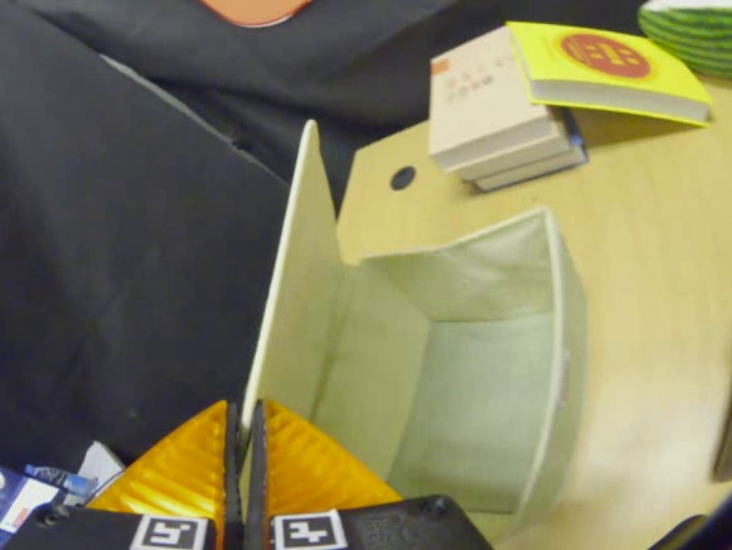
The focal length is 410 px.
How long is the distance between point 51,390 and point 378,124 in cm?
105.2

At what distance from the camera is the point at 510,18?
1.913 ft

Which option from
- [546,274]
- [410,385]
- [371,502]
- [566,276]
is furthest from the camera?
[410,385]

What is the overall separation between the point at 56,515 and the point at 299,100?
37.95 inches

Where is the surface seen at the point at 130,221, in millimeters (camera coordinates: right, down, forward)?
(-527, -137, 816)

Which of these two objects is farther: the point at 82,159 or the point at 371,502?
the point at 82,159

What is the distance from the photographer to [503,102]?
1.568 feet

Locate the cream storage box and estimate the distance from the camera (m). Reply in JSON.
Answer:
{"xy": [563, 370], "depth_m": 0.238}

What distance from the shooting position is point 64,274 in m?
0.731

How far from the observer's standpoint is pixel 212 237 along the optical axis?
945 mm

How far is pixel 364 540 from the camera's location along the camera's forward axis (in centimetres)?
6.6

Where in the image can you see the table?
[682, 192]

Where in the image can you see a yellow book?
(609,73)

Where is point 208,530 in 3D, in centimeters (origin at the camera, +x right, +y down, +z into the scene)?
(-2.6, 6.0, 6.4)

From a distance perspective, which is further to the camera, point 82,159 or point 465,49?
point 82,159

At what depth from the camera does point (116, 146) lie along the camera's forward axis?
2.521 ft

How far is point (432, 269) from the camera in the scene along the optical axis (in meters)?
0.393

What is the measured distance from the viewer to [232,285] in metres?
0.983

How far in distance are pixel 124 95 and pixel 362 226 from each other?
26.06 inches

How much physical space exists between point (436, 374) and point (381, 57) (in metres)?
0.675
